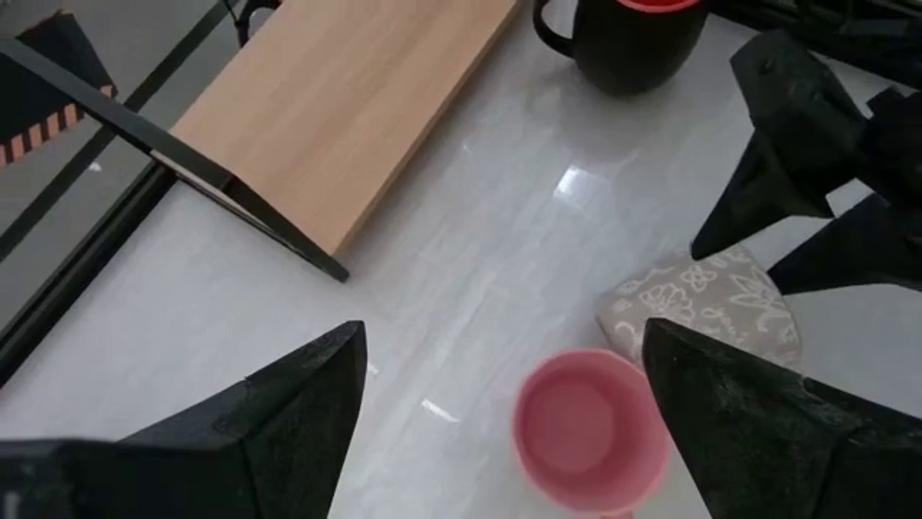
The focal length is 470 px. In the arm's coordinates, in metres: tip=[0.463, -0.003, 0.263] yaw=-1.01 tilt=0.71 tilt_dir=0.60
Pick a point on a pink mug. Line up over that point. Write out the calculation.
Pink mug: at (591, 434)
Spot straight below the gripper: (491, 410)
Gap right in the image ≈ 0.067 m
Gap up in the image ≈ -0.019 m
Image right, in the arm's axes = (cos(yaw), sin(yaw)) = (cos(-1.01), sin(-1.01)) = (0.532, -0.847)
Image up, in the arm's axes = (-sin(yaw), cos(yaw)) = (0.847, 0.532)
Move = gap right · image right + gap up · image up = 0.067 · (0.532, -0.847) + (-0.019) · (0.847, 0.532) = (0.020, -0.067) m
Target = tip + move = (0.463, -0.003) + (0.020, -0.067) = (0.483, -0.070) m
Distance to move = √(0.020² + (-0.067)²) = 0.070 m
Already lined up (within 0.02 m)? 0.070 ≥ 0.02, so no
